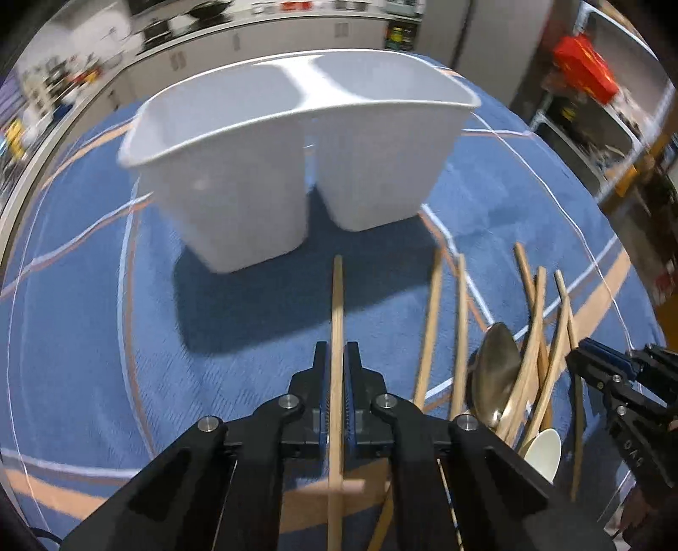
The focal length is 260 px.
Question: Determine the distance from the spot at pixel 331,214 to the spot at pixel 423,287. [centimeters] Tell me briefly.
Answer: 7.2 cm or so.

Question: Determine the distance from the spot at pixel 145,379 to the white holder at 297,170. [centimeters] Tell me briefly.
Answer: 13.6 cm or so.

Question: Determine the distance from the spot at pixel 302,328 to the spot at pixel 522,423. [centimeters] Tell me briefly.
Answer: 14.4 cm or so.

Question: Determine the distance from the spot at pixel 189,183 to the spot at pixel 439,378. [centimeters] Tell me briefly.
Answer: 14.3 cm or so.

